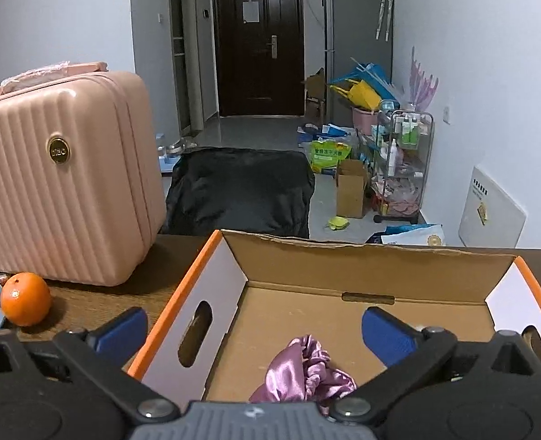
Q1. Work out how far the point at 124,28 is from the camera's viewpoint. [m] A rough figure will do. Number only.
A1. 2.1

Q2. How far off is the point at 216,189 from whoever took this picture? [m] A rough figure will do. Number only.
A2. 1.2

Q3. The point at 164,142 is how far from the camera? [m] A rough figure will do. Number only.
A3. 2.9

Q4. Is the point at 86,356 or the point at 127,38 the nearer one?
A4. point at 86,356

Q5. Find the distance between the point at 234,203 and the camera. [m] A rough figure will do. Number only.
A5. 1.2

